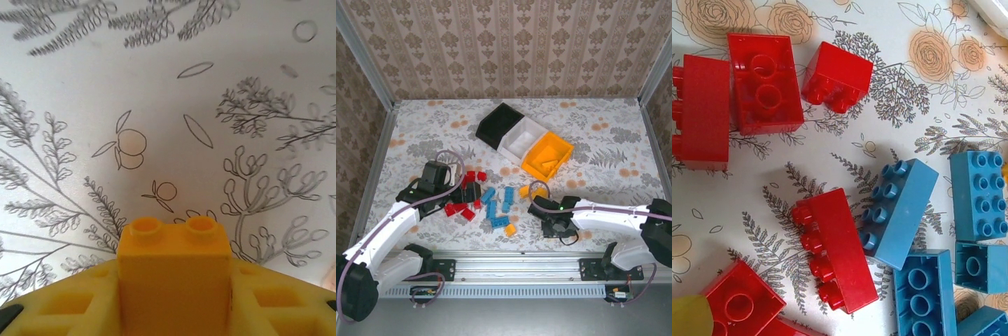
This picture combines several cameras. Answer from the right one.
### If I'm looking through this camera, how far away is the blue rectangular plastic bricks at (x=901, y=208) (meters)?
0.178m

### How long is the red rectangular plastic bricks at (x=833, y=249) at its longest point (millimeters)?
63mm

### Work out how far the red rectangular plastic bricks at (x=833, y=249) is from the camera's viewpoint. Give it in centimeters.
16.0cm

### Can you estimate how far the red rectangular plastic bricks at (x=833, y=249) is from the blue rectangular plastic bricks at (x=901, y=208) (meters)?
0.046m

